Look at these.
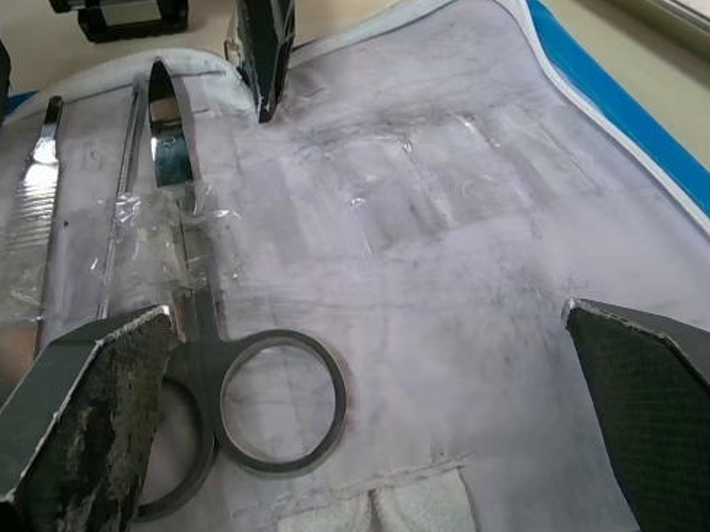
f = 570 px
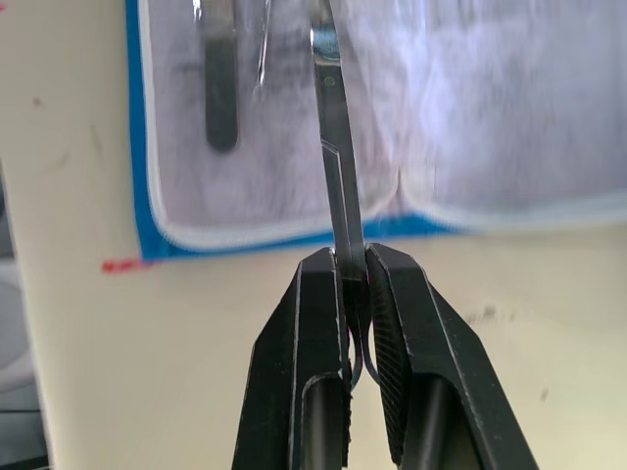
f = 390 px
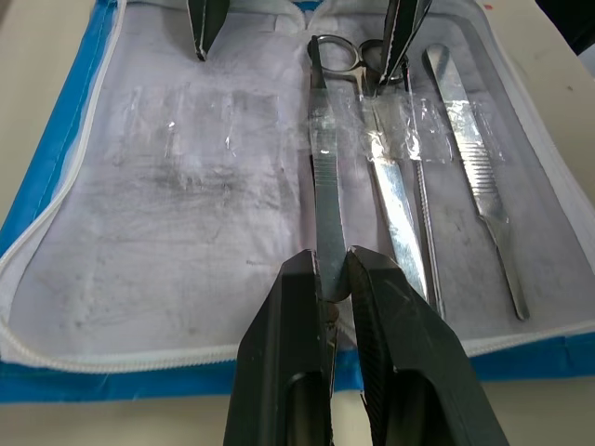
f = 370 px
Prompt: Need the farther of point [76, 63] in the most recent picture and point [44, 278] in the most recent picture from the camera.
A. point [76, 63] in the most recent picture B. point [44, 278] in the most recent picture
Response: A. point [76, 63] in the most recent picture

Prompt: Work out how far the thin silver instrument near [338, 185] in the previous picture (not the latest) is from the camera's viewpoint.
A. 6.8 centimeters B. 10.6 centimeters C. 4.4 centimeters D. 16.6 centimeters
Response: B. 10.6 centimeters

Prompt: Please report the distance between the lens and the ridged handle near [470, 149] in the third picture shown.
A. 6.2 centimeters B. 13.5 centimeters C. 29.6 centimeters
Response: B. 13.5 centimeters

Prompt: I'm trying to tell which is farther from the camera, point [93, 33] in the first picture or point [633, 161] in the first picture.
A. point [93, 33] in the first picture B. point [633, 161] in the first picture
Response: A. point [93, 33] in the first picture

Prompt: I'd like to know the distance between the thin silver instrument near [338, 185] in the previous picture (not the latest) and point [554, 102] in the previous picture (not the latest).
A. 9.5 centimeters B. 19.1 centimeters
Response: A. 9.5 centimeters

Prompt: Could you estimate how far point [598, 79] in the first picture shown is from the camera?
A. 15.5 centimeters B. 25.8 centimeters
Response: A. 15.5 centimeters

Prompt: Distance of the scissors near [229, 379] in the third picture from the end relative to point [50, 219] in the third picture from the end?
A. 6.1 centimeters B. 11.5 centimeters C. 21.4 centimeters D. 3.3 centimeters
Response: A. 6.1 centimeters

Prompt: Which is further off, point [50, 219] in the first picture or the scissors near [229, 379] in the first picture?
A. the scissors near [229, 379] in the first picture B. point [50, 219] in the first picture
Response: B. point [50, 219] in the first picture

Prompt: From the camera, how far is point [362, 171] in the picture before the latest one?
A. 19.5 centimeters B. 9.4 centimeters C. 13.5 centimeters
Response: C. 13.5 centimeters

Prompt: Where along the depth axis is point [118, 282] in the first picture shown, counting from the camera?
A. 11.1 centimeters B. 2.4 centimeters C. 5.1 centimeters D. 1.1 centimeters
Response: A. 11.1 centimeters

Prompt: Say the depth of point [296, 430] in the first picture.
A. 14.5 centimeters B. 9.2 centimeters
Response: B. 9.2 centimeters

